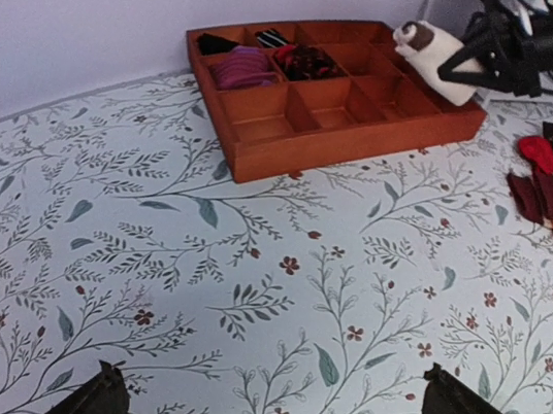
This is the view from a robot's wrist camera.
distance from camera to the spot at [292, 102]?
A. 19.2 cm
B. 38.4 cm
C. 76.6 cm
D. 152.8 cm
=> B
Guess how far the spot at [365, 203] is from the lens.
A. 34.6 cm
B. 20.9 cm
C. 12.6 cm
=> A
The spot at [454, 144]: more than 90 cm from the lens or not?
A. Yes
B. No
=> B
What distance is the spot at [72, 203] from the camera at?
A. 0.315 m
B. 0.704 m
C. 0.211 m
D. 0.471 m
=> A
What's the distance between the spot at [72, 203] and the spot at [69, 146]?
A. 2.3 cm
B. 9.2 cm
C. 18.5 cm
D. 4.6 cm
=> B
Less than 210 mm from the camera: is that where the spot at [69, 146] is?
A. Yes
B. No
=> B
